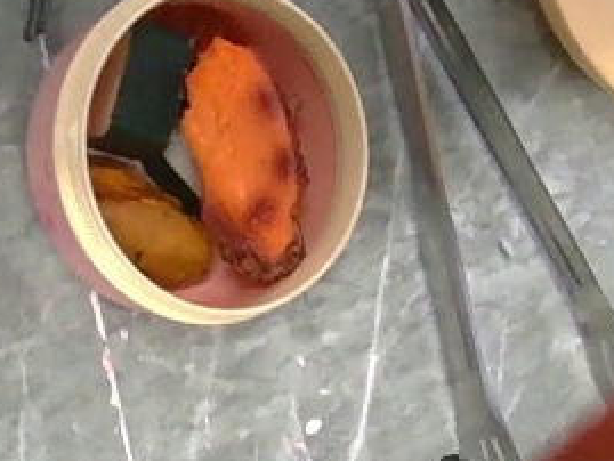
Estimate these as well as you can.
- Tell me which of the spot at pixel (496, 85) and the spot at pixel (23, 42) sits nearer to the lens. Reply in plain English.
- In the depth comparison of the spot at pixel (496, 85) and the spot at pixel (23, 42), the closer one is the spot at pixel (23, 42).
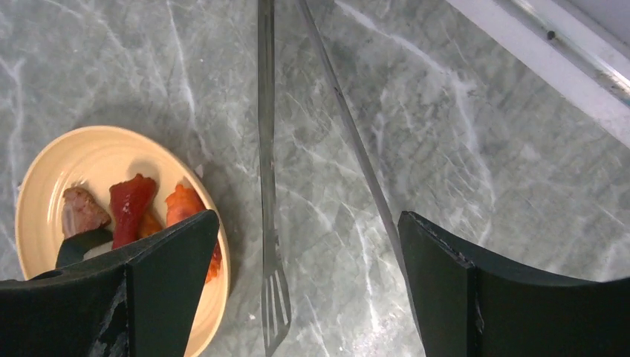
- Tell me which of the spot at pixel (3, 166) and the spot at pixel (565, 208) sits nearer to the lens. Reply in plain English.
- In the depth comparison of the spot at pixel (3, 166) and the spot at pixel (565, 208), the closer one is the spot at pixel (565, 208).
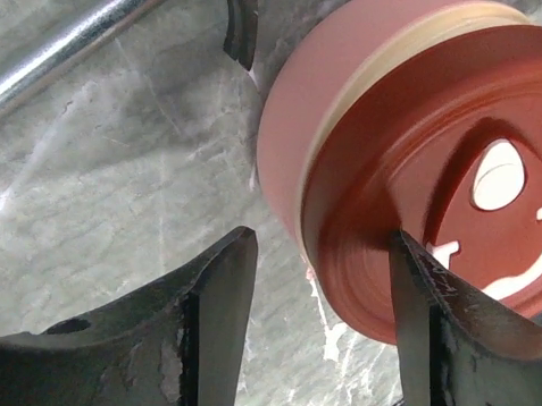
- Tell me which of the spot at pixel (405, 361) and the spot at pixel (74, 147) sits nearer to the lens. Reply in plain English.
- In the depth comparison of the spot at pixel (405, 361) and the spot at pixel (74, 147), the closer one is the spot at pixel (405, 361).
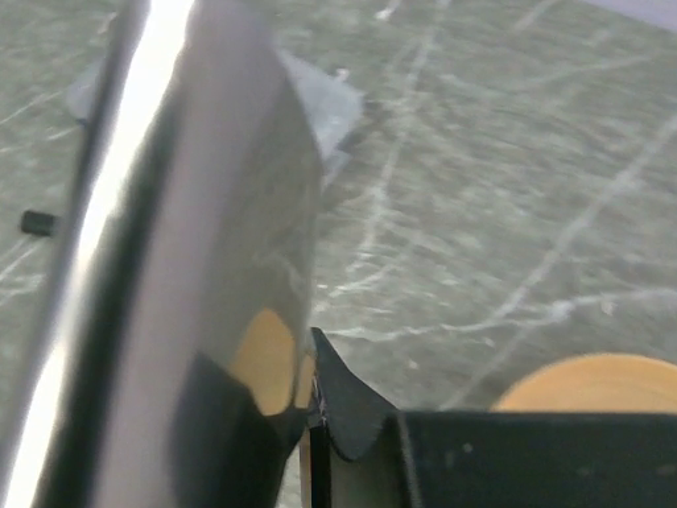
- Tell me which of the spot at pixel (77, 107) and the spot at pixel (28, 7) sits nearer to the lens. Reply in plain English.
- In the depth comparison of the spot at pixel (77, 107) and the spot at pixel (28, 7), the closer one is the spot at pixel (77, 107).
